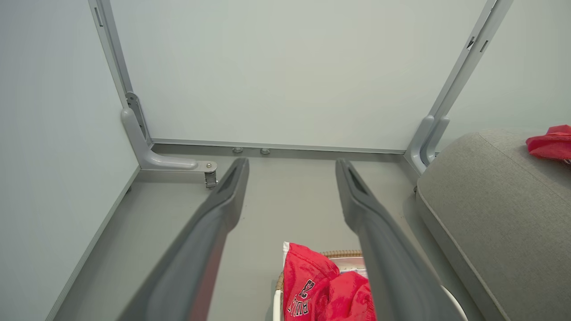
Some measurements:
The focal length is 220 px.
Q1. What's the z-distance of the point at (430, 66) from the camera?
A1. 62.9 centimeters

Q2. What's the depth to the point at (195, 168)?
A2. 61.9 centimeters

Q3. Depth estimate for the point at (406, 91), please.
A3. 67.3 centimeters

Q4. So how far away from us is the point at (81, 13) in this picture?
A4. 33.8 centimeters

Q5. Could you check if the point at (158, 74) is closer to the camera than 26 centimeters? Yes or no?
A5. No

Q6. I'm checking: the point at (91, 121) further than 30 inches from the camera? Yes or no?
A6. No

